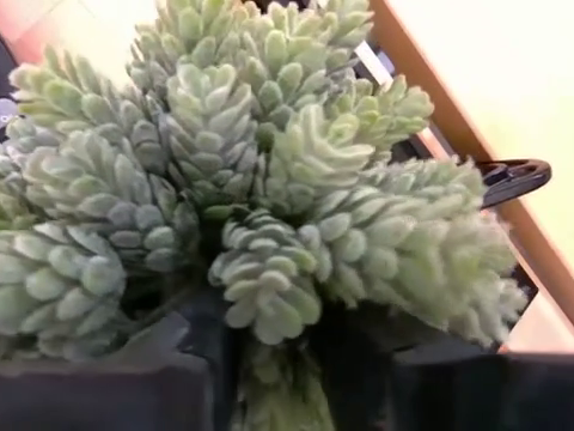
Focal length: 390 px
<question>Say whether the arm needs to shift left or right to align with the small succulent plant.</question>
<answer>left</answer>
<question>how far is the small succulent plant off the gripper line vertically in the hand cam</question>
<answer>0.034m up</answer>
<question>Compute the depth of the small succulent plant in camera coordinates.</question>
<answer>roughly 0.082m</answer>
